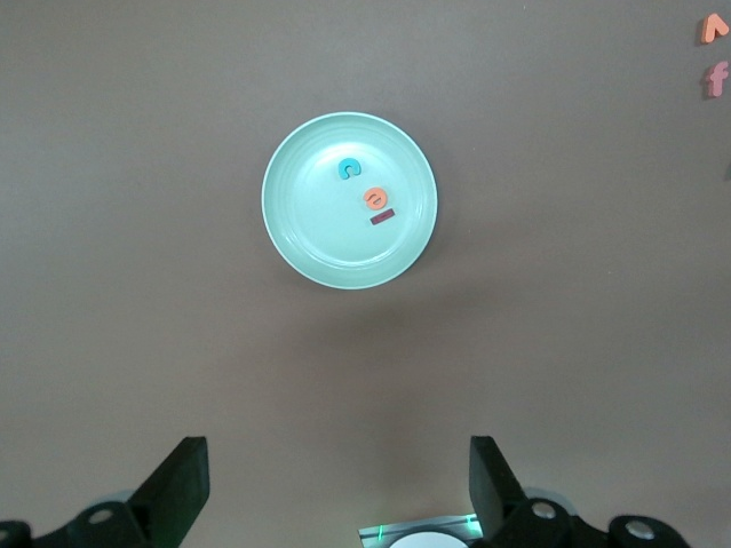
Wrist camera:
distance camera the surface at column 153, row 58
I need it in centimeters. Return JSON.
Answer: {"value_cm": 49.1}
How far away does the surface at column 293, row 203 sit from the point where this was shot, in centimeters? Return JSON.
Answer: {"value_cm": 51.9}
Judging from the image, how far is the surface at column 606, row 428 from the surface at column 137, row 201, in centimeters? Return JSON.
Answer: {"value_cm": 67.1}
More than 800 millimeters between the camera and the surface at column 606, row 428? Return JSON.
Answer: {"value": false}
